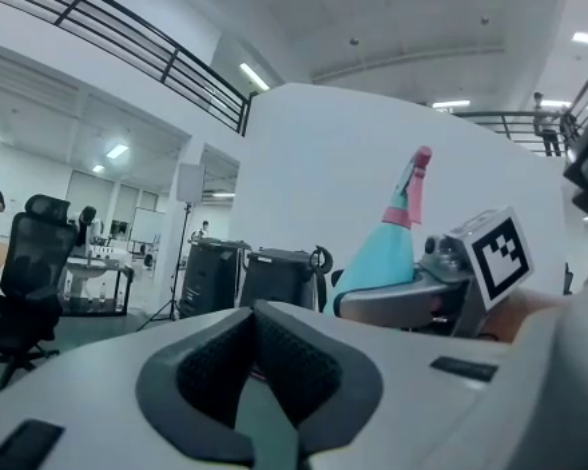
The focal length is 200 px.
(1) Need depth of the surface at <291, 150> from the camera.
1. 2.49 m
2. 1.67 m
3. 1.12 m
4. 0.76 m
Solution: 1.
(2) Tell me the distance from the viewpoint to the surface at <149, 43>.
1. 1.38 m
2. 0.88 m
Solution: 1.
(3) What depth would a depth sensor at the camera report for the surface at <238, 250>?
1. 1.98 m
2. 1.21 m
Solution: 1.
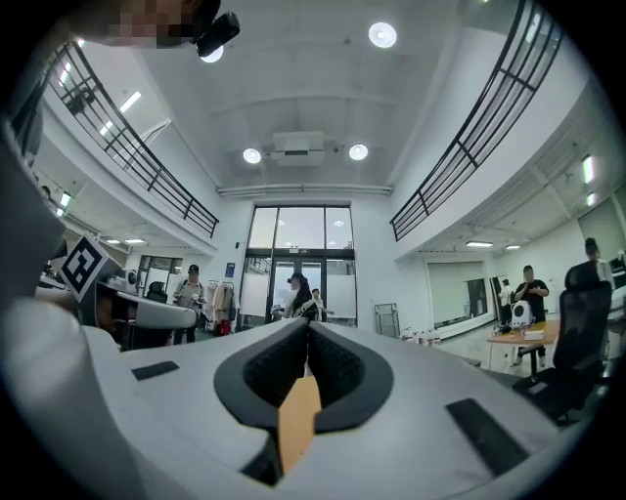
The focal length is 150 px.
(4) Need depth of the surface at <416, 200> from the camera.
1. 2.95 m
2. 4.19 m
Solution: 1.
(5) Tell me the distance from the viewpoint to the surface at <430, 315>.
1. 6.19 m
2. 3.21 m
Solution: 2.
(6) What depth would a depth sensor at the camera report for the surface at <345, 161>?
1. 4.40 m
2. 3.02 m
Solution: 1.
